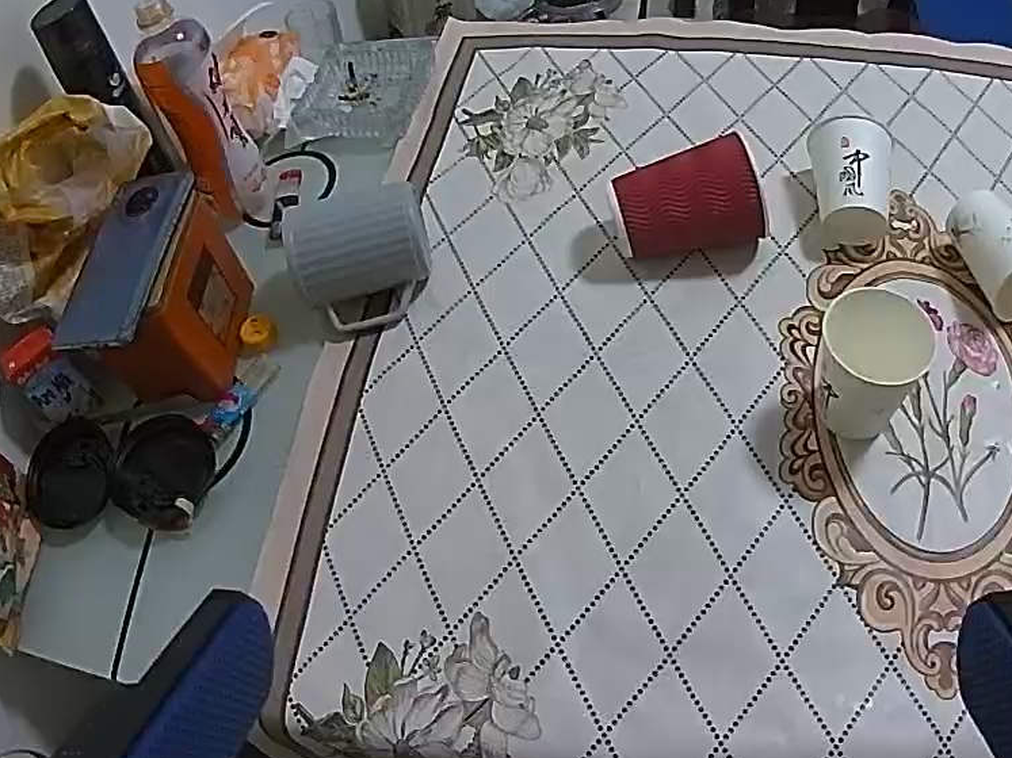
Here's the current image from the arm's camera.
**Is the grey mug narrow enough relative to a 20 centimeters gripper opening? Return a boolean.**
True

**State whether the grey mug lies to the right or left of the red cup located at 690,201 as seen in the image.**
Left

**When the plain white cup located at 878,341 is moved to the red cup located at 690,201, is the motion up or down in the image?**
Up

**Is the plain white cup located at 878,341 to the right of the grey mug or to the left of it, in the image?**
Right

**Would the red cup located at 690,201 be narrow enough to fit between fingers spread 20 centimeters apart? Return a boolean.**
True

